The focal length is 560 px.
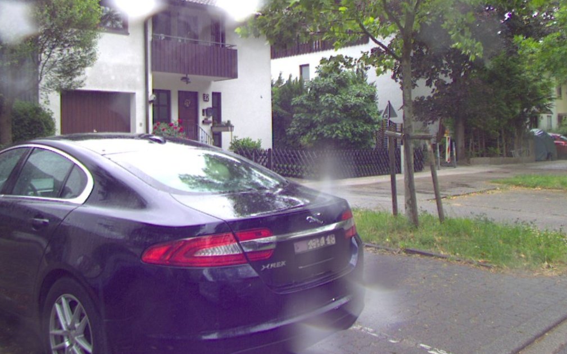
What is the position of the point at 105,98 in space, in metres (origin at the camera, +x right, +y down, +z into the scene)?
(-5.36, -2.26, 16.14)

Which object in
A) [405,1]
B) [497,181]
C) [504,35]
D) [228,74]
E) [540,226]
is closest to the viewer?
[405,1]

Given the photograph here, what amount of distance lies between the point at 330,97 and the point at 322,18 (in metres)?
10.7

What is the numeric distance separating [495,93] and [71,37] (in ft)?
64.6

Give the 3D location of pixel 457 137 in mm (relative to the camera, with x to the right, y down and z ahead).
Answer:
(7953, -1823, 27212)

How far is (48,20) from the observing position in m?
10.7

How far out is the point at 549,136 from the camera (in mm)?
31233

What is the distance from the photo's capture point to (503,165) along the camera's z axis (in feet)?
81.0

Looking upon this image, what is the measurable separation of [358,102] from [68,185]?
53.5ft

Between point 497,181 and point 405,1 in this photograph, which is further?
point 497,181

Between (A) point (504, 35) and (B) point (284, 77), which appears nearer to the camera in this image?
(A) point (504, 35)

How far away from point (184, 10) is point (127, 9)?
3496mm

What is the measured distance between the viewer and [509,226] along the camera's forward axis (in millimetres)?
8278

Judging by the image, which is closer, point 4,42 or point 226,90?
point 4,42

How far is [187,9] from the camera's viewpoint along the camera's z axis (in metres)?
19.5

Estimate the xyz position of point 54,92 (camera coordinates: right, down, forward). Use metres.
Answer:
(-6.30, -2.20, 14.56)

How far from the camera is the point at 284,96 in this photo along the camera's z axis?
1207 inches

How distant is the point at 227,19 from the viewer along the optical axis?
68.6 feet

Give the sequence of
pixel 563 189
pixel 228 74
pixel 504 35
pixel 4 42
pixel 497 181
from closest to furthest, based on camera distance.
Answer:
1. pixel 4 42
2. pixel 563 189
3. pixel 497 181
4. pixel 228 74
5. pixel 504 35

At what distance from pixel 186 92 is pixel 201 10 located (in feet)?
9.88

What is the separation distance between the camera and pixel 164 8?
18.8m

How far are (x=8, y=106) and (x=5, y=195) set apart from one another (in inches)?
329

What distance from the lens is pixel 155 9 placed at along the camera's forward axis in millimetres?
18472
